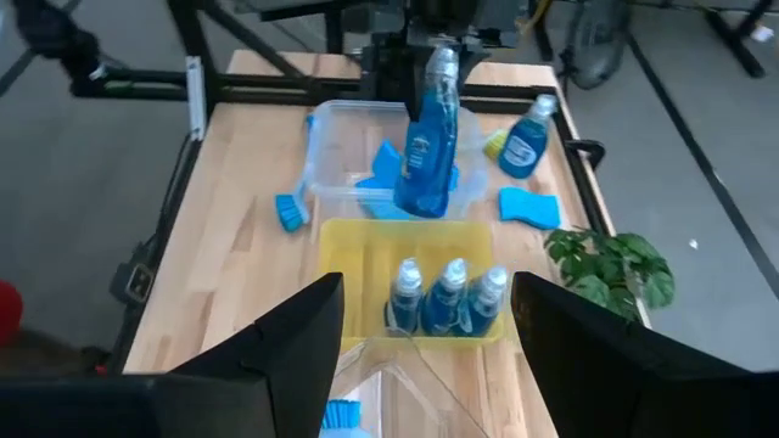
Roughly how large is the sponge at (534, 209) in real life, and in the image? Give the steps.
Physical size ≈ 11.1 cm
Edge pixels: (498, 202), (560, 214)
Size in the image = √((560 − 498)² + (214 − 202)²) = 63 px
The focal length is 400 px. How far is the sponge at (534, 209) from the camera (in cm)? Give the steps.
Distance from the camera = focal length × physical size ÷ size in the image = 400 × 11.1 ÷ 63 = 70.5 cm
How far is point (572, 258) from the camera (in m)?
0.56
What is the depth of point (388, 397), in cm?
52.6
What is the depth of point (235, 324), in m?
0.57
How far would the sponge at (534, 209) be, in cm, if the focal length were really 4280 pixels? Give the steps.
Distance from the camera = focal length × physical size ÷ size in the image = 4280 × 11.1 ÷ 63 = 754.1 cm
